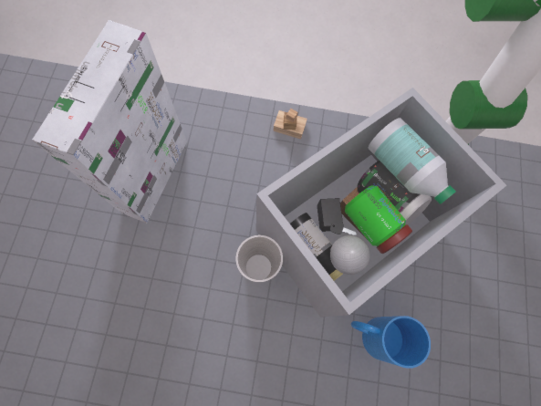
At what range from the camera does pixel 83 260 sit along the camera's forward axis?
0.704 metres

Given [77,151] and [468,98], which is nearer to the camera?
[77,151]

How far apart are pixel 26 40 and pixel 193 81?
0.889m

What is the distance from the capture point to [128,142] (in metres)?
0.544

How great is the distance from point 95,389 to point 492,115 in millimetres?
792

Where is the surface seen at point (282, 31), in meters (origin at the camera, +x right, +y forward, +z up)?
(0.064, 2.014, 0.916)

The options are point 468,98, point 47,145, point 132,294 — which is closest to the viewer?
point 47,145

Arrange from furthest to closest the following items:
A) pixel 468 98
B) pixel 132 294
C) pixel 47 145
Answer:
pixel 132 294, pixel 468 98, pixel 47 145

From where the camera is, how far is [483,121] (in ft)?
2.001

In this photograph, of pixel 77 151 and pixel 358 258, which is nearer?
pixel 77 151

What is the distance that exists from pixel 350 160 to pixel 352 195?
0.216 ft

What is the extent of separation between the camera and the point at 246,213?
0.744 m

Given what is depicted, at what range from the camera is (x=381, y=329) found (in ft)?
1.938

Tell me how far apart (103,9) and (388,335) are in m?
2.137

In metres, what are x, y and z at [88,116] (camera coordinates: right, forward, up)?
(-0.214, 0.447, 0.102)

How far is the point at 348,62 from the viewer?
197.2 centimetres

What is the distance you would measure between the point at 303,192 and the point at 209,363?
0.340 m

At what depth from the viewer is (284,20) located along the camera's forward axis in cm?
203.6

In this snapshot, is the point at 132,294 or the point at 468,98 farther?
the point at 132,294

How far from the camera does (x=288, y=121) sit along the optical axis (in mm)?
754

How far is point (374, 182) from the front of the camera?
2.078ft

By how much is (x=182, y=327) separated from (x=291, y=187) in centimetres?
32.5

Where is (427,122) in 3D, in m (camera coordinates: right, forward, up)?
(0.246, 0.590, 0.126)
